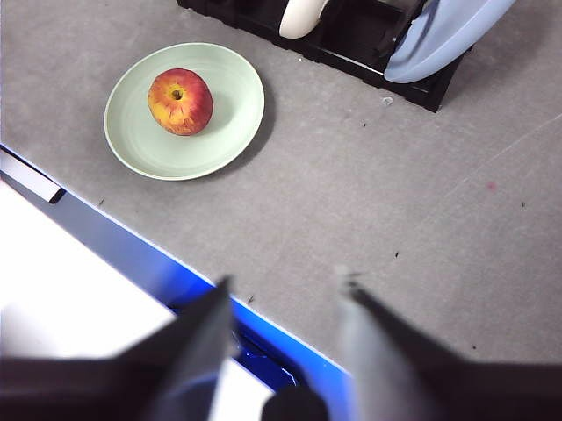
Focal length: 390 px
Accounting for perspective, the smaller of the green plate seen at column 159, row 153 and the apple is the apple.
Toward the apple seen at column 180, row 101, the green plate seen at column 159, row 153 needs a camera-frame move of 3.8 centimetres to the right, 5.2 centimetres up and 4.6 centimetres back.
